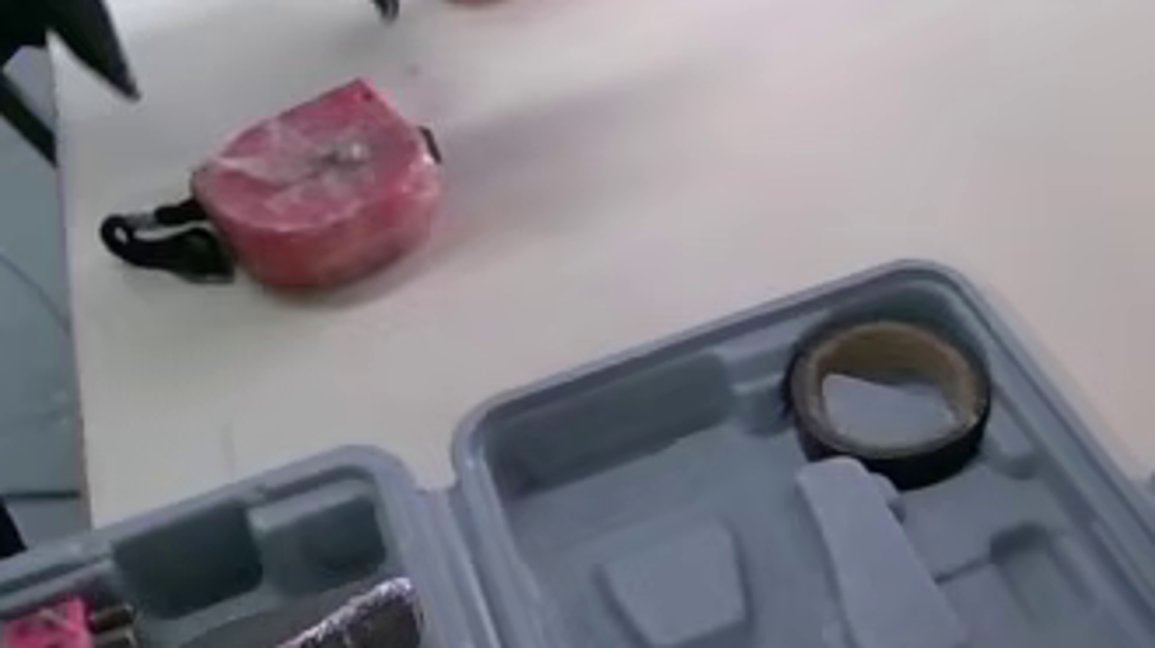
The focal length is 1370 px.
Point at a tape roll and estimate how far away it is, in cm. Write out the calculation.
Pixel: (887, 394)
Edge pixels: (793, 365), (981, 430)
Apparent size = sqrt((981 - 793)**2 + (430 - 365)**2) = 199 px
Real size ~ 4.4 cm
Distance from the camera = focal length * real size / apparent size = 1370 * 4.4 / 199 = 30.3 cm
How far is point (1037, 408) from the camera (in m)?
0.284
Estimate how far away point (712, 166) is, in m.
0.369
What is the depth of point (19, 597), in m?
0.268
